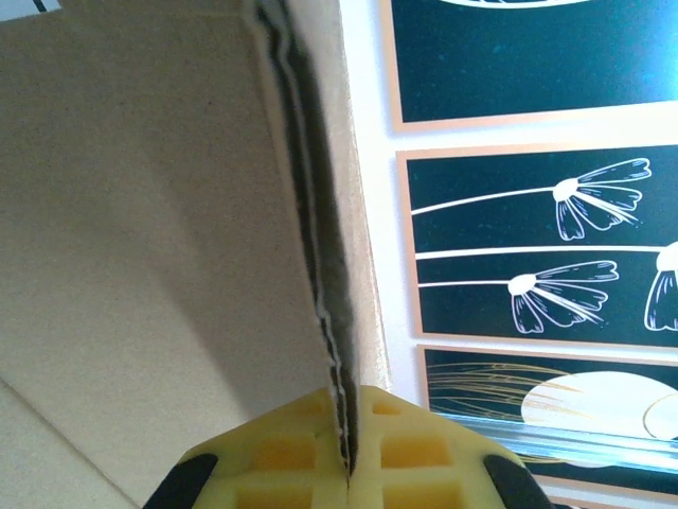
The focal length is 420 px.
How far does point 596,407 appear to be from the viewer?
0.691m

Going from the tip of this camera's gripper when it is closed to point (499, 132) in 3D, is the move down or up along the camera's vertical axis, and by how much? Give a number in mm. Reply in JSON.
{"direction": "up", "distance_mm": 158}

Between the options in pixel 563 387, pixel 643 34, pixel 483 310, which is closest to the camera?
pixel 643 34

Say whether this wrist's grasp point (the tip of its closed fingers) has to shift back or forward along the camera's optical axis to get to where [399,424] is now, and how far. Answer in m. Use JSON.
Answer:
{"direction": "back", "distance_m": 0.020}

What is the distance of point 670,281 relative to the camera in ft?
1.612

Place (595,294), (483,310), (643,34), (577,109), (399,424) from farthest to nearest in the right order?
(483,310) → (595,294) → (577,109) → (643,34) → (399,424)

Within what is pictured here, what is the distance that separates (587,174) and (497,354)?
0.330m

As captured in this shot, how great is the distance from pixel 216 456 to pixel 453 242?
1.606 feet

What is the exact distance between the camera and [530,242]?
1.634 ft

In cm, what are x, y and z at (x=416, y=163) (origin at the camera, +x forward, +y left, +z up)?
(45.8, -8.7, 10.2)

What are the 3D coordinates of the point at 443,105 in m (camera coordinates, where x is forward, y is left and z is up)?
(0.409, -0.104, 0.148)

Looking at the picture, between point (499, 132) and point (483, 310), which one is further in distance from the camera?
point (483, 310)

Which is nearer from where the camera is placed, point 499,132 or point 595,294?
point 499,132

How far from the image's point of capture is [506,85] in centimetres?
38.4

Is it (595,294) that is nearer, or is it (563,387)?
(595,294)

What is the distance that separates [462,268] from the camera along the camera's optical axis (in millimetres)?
549

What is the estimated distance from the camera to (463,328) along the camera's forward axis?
63.0 centimetres

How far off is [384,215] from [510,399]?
446 mm

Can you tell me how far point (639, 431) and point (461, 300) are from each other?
432 mm

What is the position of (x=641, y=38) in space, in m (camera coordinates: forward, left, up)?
(0.338, -0.248, 0.177)

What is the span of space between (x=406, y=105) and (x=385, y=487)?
1.336 feet

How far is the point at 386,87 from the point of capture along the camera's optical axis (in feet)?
1.335

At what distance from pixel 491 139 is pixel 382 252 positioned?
19.9 centimetres

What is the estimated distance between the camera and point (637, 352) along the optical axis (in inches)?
22.95

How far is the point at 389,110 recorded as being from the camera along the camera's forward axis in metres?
0.422

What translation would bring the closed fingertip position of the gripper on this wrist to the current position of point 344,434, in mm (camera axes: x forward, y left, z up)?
(-26, 0, 5)

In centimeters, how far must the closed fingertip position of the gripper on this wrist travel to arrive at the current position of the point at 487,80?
37.8
